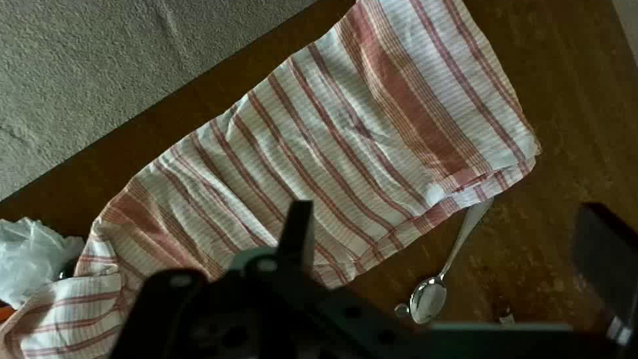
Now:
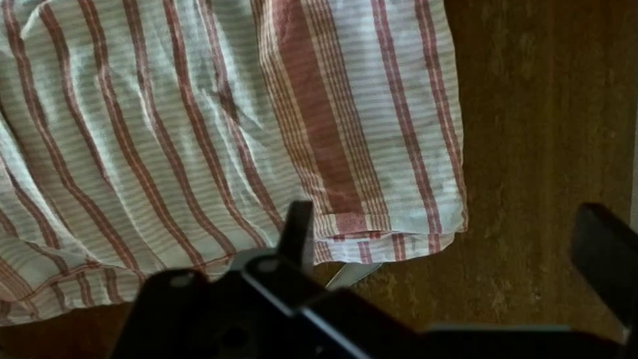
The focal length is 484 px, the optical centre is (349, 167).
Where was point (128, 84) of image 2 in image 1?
[299, 143]
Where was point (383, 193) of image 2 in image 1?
[478, 149]
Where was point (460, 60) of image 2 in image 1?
[495, 46]
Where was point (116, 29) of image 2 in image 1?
[279, 113]
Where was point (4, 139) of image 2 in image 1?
[236, 205]
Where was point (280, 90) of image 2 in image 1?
[392, 110]
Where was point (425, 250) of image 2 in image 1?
[520, 175]
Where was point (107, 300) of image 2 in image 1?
hidden
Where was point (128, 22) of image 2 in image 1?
[284, 106]
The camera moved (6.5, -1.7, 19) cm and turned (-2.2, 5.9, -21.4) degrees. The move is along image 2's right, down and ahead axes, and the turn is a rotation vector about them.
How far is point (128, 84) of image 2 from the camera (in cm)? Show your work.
In image 1: (299, 143)
Lens distortion: small
With the camera's turn undone = (299, 143) rotated by (2.2, -5.9, 21.4) degrees = (265, 98)
Shift in x = 265 - 128 = 137 px
Pixels from centre = 265 - 349 = -84 px
Depth = (focal length · move right - pixels from centre · move ahead) / shift = (484 · 6.5 - (-84) · 19) / 137 = (3146 - (-1596)) / 137 = 4742 / 137 = 34.6 cm
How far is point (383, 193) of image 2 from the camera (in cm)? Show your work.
In image 1: (478, 149)
Lens distortion: small
With the camera's turn undone = (478, 149) rotated by (2.2, -5.9, 21.4) degrees = (428, 170)
Shift in x = 428 - 383 = 45 px
Pixels from centre = 428 - 349 = 79 px
Depth = (focal length · move right - pixels from centre · move ahead) / shift = (484 · 6.5 - 79 · 19) / 45 = (3146 - 1501) / 45 = 1645 / 45 = 36.6 cm
